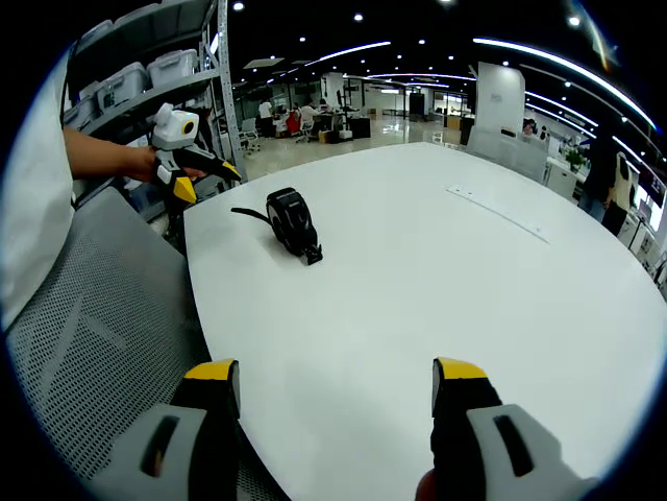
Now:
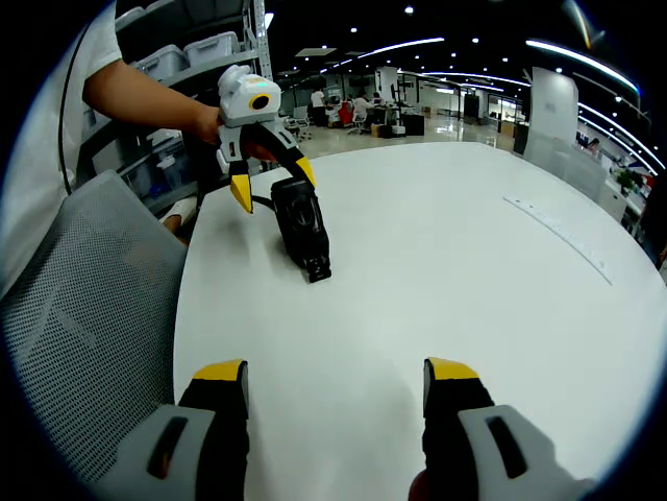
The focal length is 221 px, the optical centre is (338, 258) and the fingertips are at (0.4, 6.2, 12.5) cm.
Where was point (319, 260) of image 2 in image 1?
[312, 248]
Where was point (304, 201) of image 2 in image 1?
[300, 206]
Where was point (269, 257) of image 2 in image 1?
[268, 252]
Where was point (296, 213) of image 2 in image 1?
[295, 215]
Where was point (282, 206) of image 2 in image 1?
[281, 210]
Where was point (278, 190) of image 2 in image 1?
[273, 200]
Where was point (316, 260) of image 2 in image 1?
[309, 248]
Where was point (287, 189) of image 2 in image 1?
[281, 198]
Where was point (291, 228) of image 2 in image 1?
[289, 226]
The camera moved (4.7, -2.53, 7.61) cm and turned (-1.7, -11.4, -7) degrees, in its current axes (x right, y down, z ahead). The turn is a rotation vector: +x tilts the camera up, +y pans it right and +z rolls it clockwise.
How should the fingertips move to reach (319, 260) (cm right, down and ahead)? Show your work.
Same point in image 1: (312, 248)
Lens distortion: small
Without the rotation = (312, 248) rotated by (1.7, 11.4, 7) degrees = (358, 241)
Parallax in x = 358 − 319 = 39 px
Pixels from centre = 358 − 338 = 20 px
Depth = (focal length × move right − pixels from centre × move ahead) ÷ parallax = (221 × 4.7 − 20 × 7.61) ÷ 39 = (1038.7 − 152.2) ÷ 39 = 886.5 ÷ 39 = 22.7 cm
Right of the camera = (x − centre x) × depth ÷ focal length = (319 − 338) × 22.7 ÷ 221 = -2.0 cm
Down from the camera = (y − centre y) × depth ÷ focal length = (260 − 258) × 22.7 ÷ 221 = 0.2 cm
From the fingertips = (right, down, depth) − fingertips = (-2.0, 0.2, 22.7) − (0.4, 6.2, 12.5) = (-2.4, -6.0, 10.2) cm
Would closing now pinch that exact spot? no
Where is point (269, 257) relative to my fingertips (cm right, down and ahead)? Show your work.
Same point in image 1: (268, 252)
Lens distortion: small
Without the rotation = (268, 252) rotated by (1.7, 11.4, 7) degrees = (315, 240)
Parallax in x = 315 − 269 = 46 px
Pixels from centre = 315 − 338 = -23 px
Depth = (focal length × move right − pixels from centre × move ahead) ÷ parallax = (221 × 4.7 − (-23) × 7.61) ÷ 46 = (1038.7 − (-175.03)) ÷ 46 = 1213.73 ÷ 46 = 26.4 cm
Right of the camera ≈ -8.5 cm
Down from the camera ≈ -0.2 cm
From the fingertips = (right, down, depth) − fingertips = (-8.5, -0.2, 26.4) − (0.4, 6.2, 12.5) = (-8.9, -6.4, 13.9) cm
Would closing now pinch that exact spot? no
